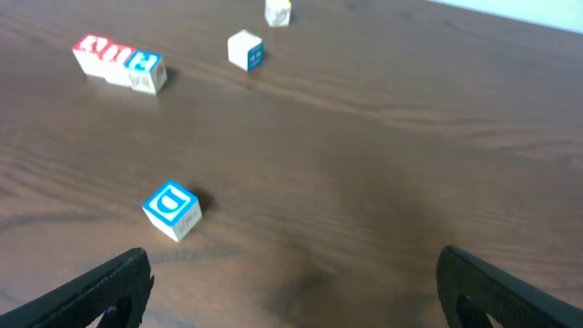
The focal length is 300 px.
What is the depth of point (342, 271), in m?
0.236
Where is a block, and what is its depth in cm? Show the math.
Position in the image: (170, 208)
Opposite edges: (155, 193), (192, 226)
Size in the image = sqrt((192 - 155)^2 + (226 - 193)^2) = 50 px
Actual size ≈ 3.9 cm
Depth = focal length * actual size / size in the image = 300 * 3.9 / 50 = 23.4 cm
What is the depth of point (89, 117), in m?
0.295
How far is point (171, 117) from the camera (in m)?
0.306
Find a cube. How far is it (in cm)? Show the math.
Position in the image: (243, 44)
Opposite edges: (245, 30), (245, 70)
Size in the image = 70 - 30 = 40 px
Actual size ≈ 4.7 cm
Depth = focal length * actual size / size in the image = 300 * 4.7 / 40 = 35.2 cm
